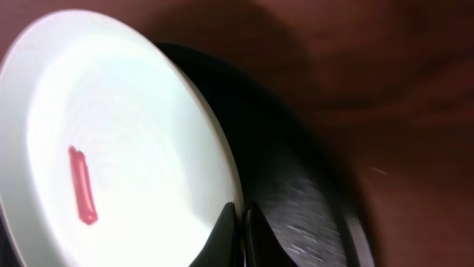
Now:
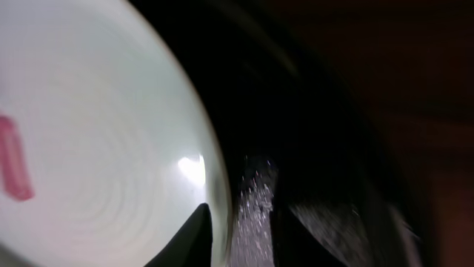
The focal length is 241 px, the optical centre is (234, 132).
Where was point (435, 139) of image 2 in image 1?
[341, 120]
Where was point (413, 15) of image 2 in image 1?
[310, 64]
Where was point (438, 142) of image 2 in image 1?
[343, 121]
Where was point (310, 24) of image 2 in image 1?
[265, 74]
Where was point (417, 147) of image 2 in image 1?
[333, 126]
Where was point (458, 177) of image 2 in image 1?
[361, 140]
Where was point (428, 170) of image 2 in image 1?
[344, 138]
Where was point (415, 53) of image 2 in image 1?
[316, 79]
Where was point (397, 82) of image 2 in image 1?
[312, 94]
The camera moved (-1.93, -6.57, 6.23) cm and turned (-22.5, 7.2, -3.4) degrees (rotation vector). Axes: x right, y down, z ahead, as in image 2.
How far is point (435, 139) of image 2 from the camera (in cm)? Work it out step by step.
In image 1: (341, 120)
Lens distortion: small
Corrected for the turn = (341, 120) rotated by (22.5, -7.2, 3.4) degrees = (318, 27)
Parallax in x = 318 - 435 = -117 px
Pixels from centre = 318 - 234 = 84 px
Depth = (focal length × move right - pixels from centre × move ahead) / parallax = (241 × (-1.93) - 84 × 6.23) / (-117) = (-465.13 - 523.32) / (-117) = -988.45 / (-117) = 8.4 cm
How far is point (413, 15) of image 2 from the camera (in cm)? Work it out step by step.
In image 1: (310, 64)
Lens distortion: small
Corrected for the turn = (310, 64) rotated by (22.5, -7.2, 3.4) degrees = (298, -48)
Parallax in x = 298 - 413 = -115 px
Pixels from centre = 298 - 234 = 64 px
Depth = (focal length × move right - pixels from centre × move ahead) / parallax = (241 × (-1.93) - 64 × 6.23) / (-115) = (-465.13 - 398.72) / (-115) = -863.85 / (-115) = 7.5 cm
